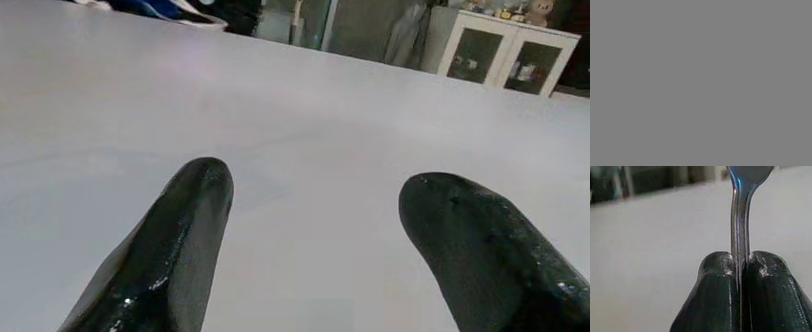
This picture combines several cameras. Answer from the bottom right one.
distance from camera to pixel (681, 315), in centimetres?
6.9 centimetres

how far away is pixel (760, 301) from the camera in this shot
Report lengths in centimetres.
6.9 centimetres

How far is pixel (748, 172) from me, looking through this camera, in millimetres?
114 millimetres

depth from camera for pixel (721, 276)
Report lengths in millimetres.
78 millimetres

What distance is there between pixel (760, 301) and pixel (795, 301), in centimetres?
0.9 centimetres

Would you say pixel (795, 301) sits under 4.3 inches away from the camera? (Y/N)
Y

